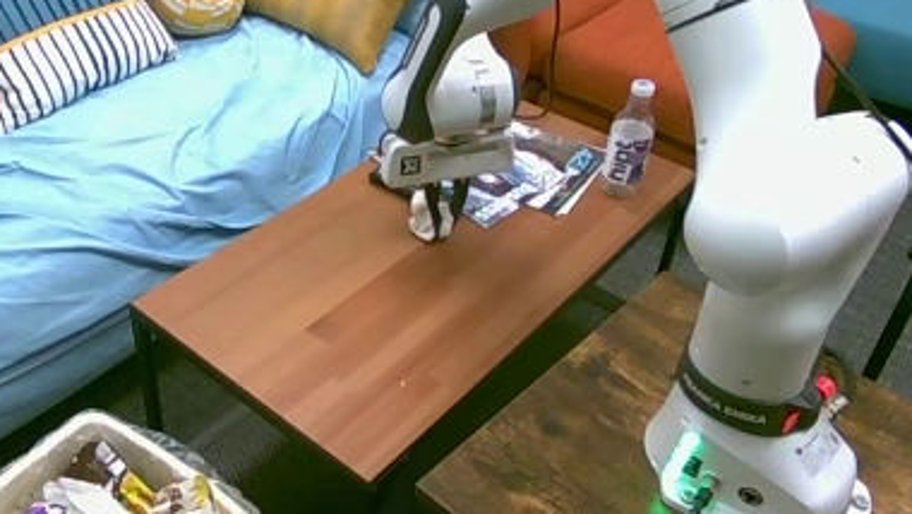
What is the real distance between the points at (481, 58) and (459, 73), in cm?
4.2
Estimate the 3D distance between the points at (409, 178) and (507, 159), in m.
0.151
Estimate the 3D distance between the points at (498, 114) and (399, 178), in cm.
21.3
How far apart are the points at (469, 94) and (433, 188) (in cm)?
24.6
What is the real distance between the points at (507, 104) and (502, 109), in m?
0.009
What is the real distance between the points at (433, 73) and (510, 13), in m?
0.120
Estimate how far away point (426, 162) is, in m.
1.376
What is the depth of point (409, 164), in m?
1.372
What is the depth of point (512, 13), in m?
1.058
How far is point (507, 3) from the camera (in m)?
1.046
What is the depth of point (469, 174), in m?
1.405
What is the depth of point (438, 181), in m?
1.407
